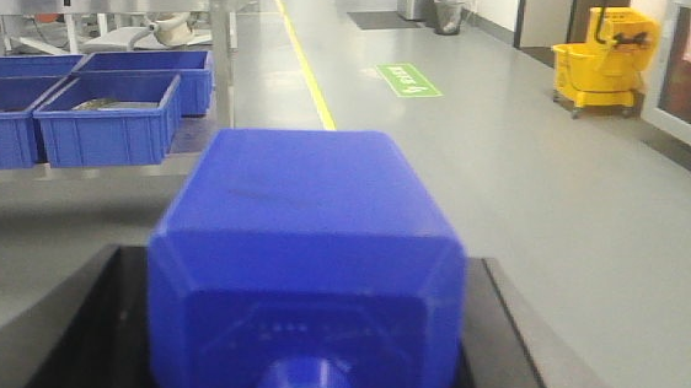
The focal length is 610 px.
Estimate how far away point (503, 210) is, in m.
2.442
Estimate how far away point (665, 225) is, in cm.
230.6
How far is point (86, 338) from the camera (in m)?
0.086
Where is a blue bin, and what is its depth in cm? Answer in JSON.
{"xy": [94, 136], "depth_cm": 167.1}
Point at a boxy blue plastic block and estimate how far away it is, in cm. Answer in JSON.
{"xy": [306, 265], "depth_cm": 7.6}
